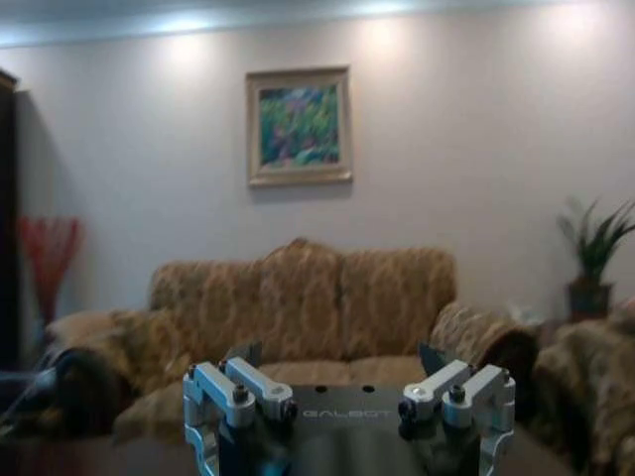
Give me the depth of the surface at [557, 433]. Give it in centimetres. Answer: Close to 135.7 centimetres.
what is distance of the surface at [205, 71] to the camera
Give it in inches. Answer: That's 96.6 inches.
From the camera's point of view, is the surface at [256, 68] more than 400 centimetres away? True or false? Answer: false
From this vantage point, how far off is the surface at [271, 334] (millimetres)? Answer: Depth: 2028 millimetres.
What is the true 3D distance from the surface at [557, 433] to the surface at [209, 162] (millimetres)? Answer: 2376 millimetres or so.
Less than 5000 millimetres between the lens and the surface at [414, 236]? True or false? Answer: true
